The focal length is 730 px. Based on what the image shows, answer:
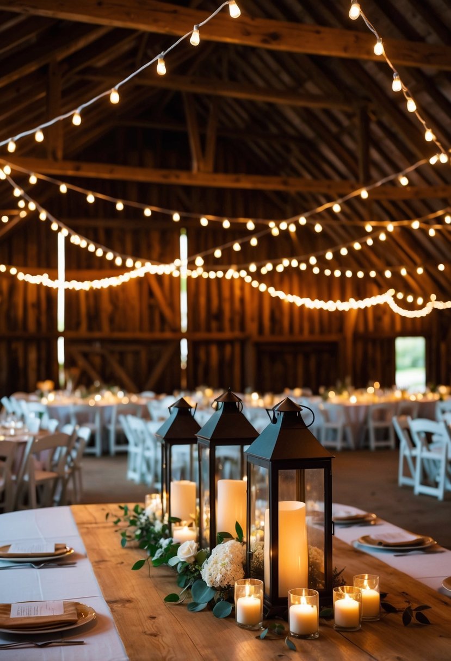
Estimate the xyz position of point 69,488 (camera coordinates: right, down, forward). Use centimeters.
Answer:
(-190, 192, 884)

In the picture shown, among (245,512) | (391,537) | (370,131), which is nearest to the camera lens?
(245,512)

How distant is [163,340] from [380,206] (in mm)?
5614

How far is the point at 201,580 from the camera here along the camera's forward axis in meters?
2.20

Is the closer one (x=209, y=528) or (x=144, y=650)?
(x=144, y=650)

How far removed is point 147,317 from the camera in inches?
649

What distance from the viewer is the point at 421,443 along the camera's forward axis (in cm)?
859

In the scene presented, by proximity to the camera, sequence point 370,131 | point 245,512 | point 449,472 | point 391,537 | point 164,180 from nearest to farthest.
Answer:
point 245,512 → point 391,537 → point 449,472 → point 164,180 → point 370,131

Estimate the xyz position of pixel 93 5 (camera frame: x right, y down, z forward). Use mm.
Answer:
(-1214, -3001, 6695)

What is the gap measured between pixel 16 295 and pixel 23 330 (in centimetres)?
78

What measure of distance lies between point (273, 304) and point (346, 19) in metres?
8.02

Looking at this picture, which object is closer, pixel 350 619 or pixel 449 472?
pixel 350 619

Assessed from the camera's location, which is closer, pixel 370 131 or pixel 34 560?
pixel 34 560

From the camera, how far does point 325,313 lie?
58.4 feet

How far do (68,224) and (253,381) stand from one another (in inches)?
218

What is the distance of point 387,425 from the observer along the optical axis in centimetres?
1264

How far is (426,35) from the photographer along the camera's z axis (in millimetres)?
9727

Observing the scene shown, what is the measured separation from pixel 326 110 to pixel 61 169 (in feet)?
19.2

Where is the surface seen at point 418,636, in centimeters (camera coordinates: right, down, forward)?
(50, 79, 187)

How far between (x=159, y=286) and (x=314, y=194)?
13.3 feet

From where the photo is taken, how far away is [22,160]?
9461 mm

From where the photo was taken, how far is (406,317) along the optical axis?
18.2 m

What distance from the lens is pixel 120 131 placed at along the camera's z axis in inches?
638
